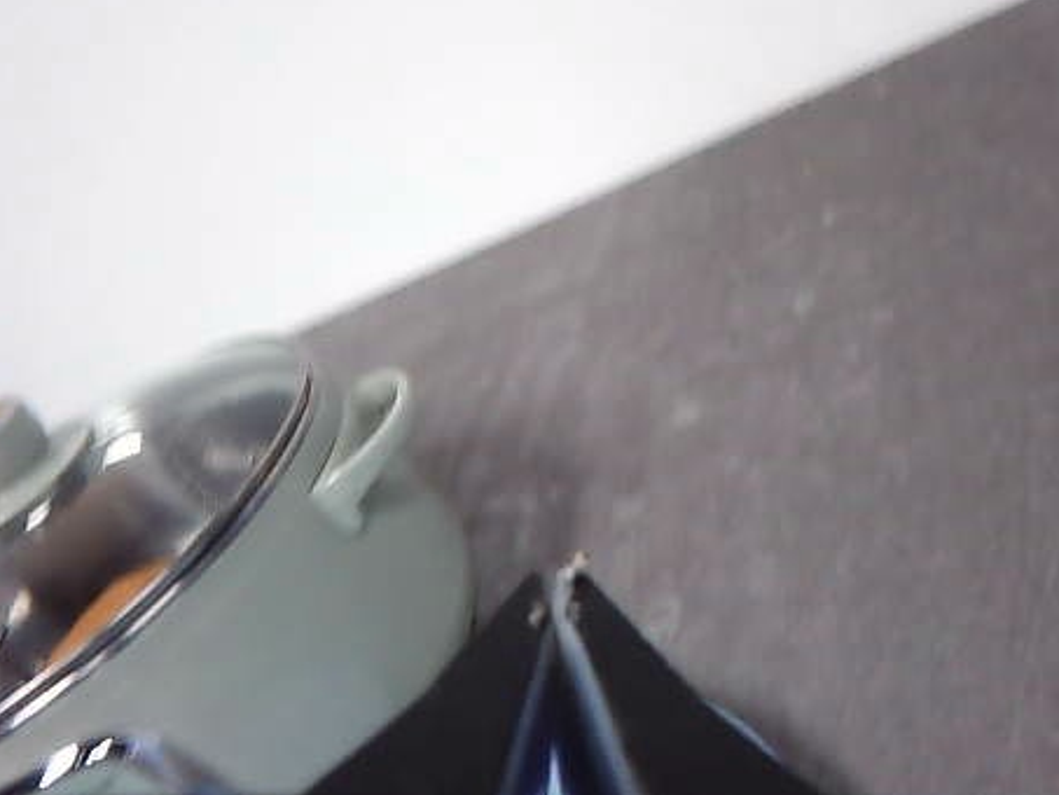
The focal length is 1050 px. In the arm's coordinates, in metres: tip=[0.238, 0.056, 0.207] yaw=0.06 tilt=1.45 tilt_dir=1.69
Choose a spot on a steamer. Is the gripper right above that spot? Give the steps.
Steamer: at (190, 613)
Going straight down, the gripper lands: below the image
Error right in the image ≈ -0.170 m
Error up in the image ≈ 0.162 m
Image right, in the arm's axes = (cos(yaw), sin(yaw)) = (cos(0.06), sin(0.06)) = (0.998, 0.060)
Image up, in the arm's axes = (-sin(yaw), cos(yaw)) = (-0.060, 0.998)
Move = error right · image right + error up · image up = -0.170 · (0.998, 0.060) + 0.162 · (-0.060, 0.998) = (-0.179, 0.151) m
Target = tip + move = (0.238, 0.056) + (-0.179, 0.151) = (0.059, 0.207) m
Length of the move = √((-0.179)² + 0.151²) = 0.234 m
Lined up (within 0.02 m)? 0.234 ≥ 0.02, so no
